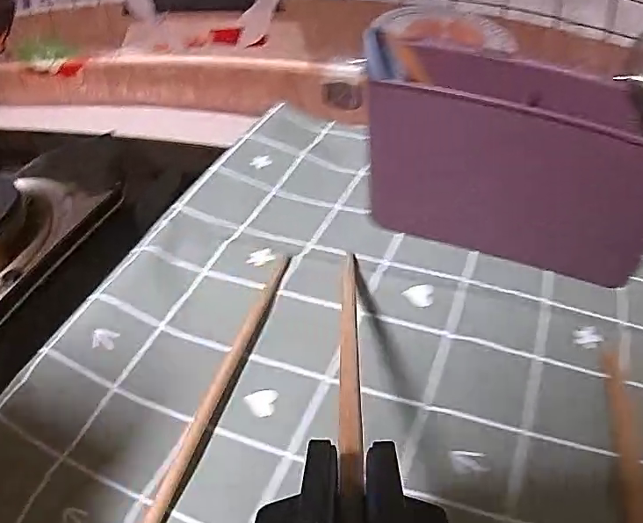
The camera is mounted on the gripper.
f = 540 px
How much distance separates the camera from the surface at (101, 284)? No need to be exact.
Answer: 0.31 metres
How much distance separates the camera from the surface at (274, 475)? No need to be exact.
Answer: 0.22 metres
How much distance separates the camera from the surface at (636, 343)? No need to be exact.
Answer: 0.27 metres
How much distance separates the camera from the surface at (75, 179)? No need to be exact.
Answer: 0.37 metres
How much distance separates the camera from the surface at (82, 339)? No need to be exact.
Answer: 0.28 metres
